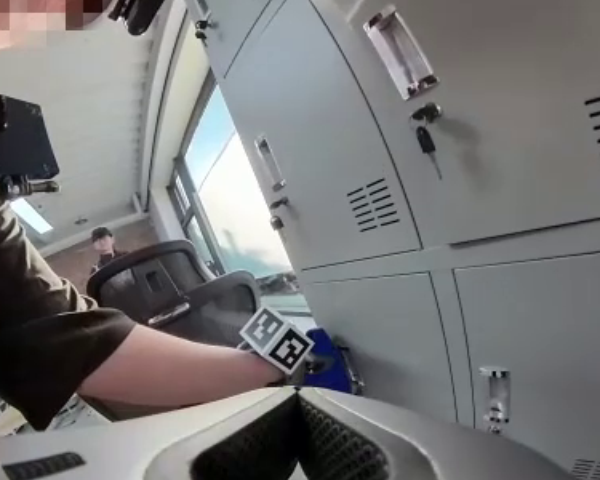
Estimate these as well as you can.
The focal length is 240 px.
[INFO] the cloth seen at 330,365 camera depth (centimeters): 43.2
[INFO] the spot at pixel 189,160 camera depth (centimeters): 295.0
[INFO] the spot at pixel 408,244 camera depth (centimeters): 29.9
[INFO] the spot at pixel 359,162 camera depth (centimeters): 31.9
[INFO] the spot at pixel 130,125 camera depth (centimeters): 233.2
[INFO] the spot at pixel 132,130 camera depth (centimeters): 241.8
